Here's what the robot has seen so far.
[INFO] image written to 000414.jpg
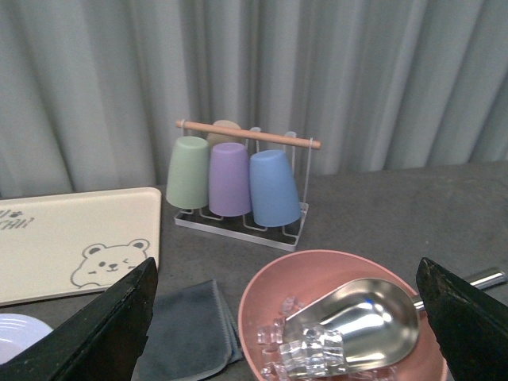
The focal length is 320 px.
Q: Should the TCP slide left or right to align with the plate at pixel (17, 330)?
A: left
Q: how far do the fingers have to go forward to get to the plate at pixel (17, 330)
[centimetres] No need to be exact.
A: approximately 16 cm
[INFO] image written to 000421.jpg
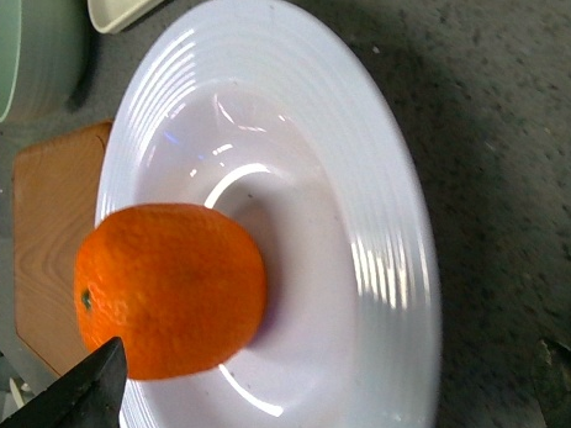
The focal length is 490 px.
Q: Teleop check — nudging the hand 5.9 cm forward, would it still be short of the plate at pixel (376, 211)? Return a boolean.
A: false
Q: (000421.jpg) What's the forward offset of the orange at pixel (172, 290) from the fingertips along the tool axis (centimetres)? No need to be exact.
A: approximately 6 cm
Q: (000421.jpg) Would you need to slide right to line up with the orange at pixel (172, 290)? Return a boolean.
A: false
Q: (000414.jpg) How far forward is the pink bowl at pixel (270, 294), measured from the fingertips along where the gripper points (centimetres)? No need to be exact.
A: approximately 20 cm
